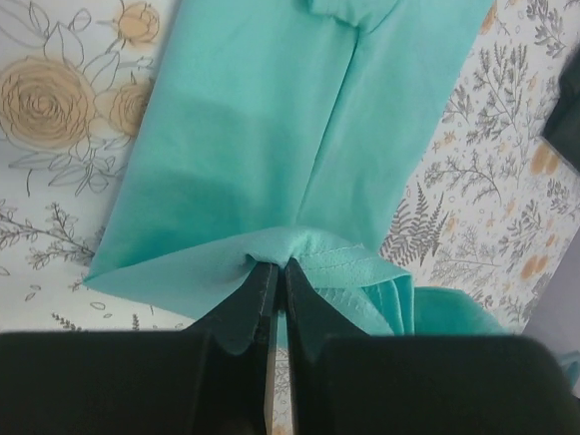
what depth is pixel (x=211, y=68) at
Measure in cm. Return JSON. -> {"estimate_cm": 19.8}
Give me the difference in range between pixel (x=355, y=27) and pixel (x=487, y=351), the first being farther. Measure in cm. Return JSON. -> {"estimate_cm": 20.7}
How much farther away does pixel (x=502, y=22) sit than pixel (x=15, y=300) in cm? Return JSON. -> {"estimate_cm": 14.0}
Could you tell me how far apart pixel (x=15, y=300) and pixel (x=211, y=68) really are in cm? Return JSON. -> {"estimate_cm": 15.2}
Pixel (x=251, y=182) — depth in cm? Return JSON. -> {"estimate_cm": 23.2}
What's the camera's distance to pixel (x=135, y=102) in cm? Return JSON. -> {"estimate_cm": 19.0}
